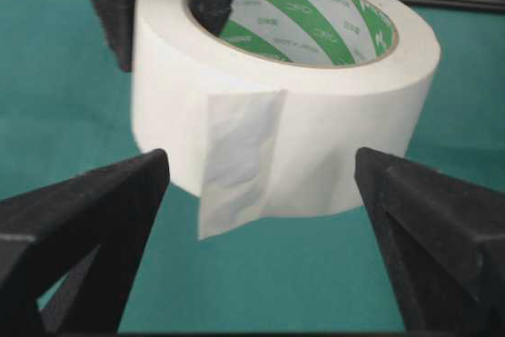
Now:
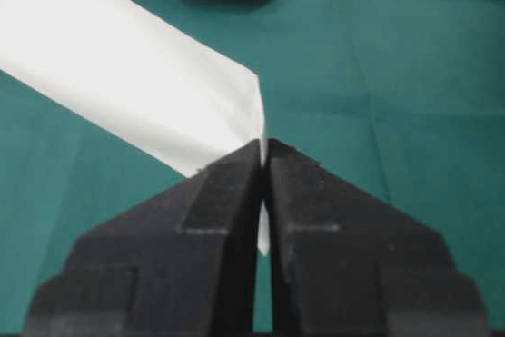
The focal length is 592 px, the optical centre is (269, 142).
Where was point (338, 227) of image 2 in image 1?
on the gripper
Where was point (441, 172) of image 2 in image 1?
hidden
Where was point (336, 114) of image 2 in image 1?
hidden
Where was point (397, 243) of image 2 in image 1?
on the gripper
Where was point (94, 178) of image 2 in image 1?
hidden
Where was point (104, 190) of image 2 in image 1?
hidden
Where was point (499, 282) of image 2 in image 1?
out of view
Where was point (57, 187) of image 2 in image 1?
hidden
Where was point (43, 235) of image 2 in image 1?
hidden
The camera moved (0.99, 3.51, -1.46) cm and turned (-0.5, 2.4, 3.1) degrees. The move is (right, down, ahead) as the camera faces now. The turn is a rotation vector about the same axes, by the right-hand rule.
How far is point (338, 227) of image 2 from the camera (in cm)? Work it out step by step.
Same point in image 1: it moves with the camera, so can't triangulate
Depth by eye ≈ 9.2 cm
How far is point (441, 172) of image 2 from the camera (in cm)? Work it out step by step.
Same point in image 1: hidden, so can't triangulate
Depth by eye ≈ 33.9 cm
